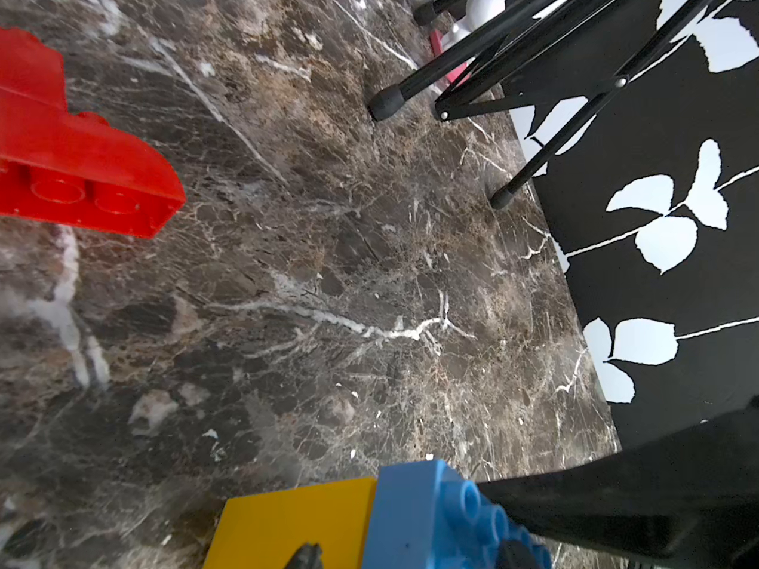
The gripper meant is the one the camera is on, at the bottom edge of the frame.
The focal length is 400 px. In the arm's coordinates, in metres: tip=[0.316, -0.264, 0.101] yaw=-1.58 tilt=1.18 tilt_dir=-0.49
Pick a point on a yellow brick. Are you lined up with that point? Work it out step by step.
Yellow brick: pixel (273, 541)
Going straight down, the gripper lands at: (402, 558)
Gap right in the image ≈ -0.006 m
Gap up in the image ≈ 0.004 m
Image right, in the arm's axes = (cos(yaw), sin(yaw)) = (cos(-1.58), sin(-1.58)) = (-0.009, -1.000)
Image up, in the arm's axes = (-sin(yaw), cos(yaw)) = (1.000, -0.009)
Move = gap right × image right + gap up × image up = -0.006 × (-0.009, -1.000) + 0.004 × (1.000, -0.009) = (0.004, 0.006) m
New position = tip + move = (0.316, -0.264) + (0.004, 0.006) = (0.320, -0.258) m
Length of the move = √(0.004² + 0.006²) = 0.007 m
Lined up (within 0.02 m)? 0.007 < 0.02, so yes
